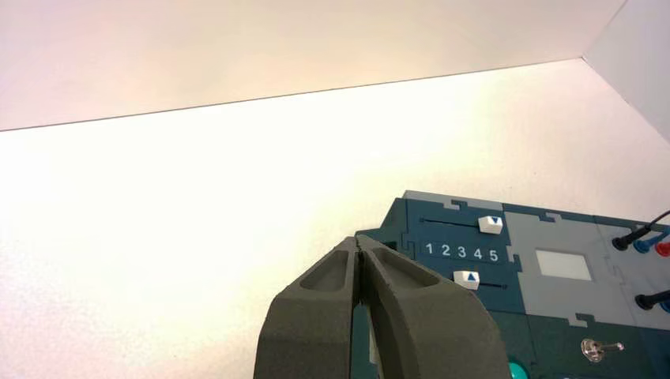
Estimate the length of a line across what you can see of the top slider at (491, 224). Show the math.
Actual span ≈ 2.2 cm
Edge pixels: (478, 223), (503, 226)
Apparent span = √((503 - 478)² + (226 - 223)²) = 25 px
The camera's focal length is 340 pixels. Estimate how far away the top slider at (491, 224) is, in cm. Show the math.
Distance from the camera = focal length × actual span / apparent span = 340 × 2.2 / 25 = 29.9 cm
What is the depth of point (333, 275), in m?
0.097
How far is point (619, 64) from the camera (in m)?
0.604
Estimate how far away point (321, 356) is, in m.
0.069
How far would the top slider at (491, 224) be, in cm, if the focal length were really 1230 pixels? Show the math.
Distance from the camera = focal length × actual span / apparent span = 1230 × 2.2 / 25 = 108.2 cm
